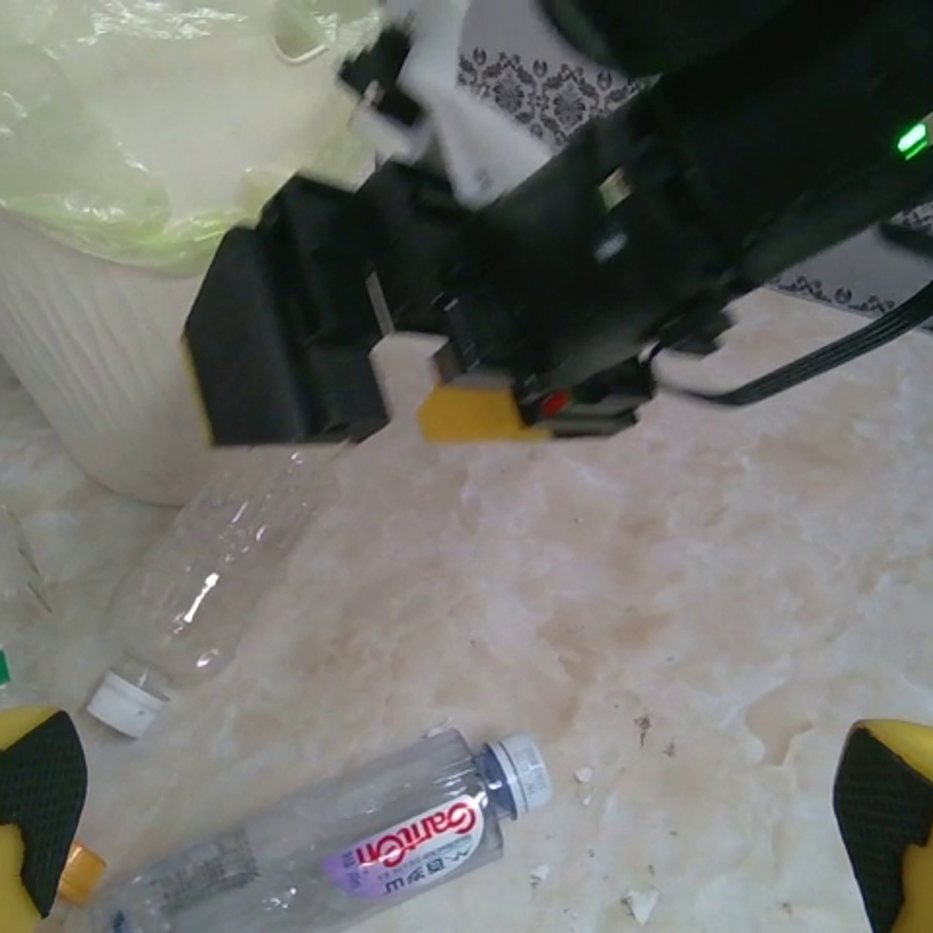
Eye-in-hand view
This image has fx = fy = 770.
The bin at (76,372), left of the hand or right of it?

Left

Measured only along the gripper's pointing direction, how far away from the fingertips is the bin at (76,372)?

29.1 cm

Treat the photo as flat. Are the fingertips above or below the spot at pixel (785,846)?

Above

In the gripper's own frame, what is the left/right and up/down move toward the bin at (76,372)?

18.9 cm left, 4.9 cm down

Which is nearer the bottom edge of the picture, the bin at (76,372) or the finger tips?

The finger tips

